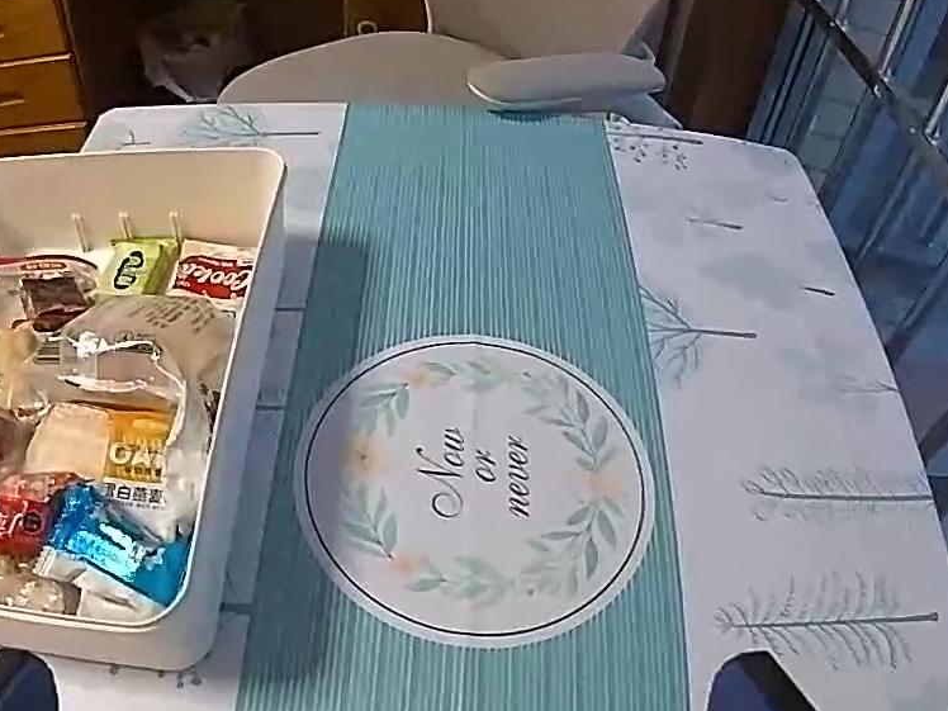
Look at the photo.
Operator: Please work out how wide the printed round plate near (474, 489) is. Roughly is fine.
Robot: About 21 centimetres.
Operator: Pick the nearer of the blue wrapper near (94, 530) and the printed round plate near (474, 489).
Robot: The blue wrapper.
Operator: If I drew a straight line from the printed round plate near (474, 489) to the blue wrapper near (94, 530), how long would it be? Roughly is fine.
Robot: About 21 centimetres.
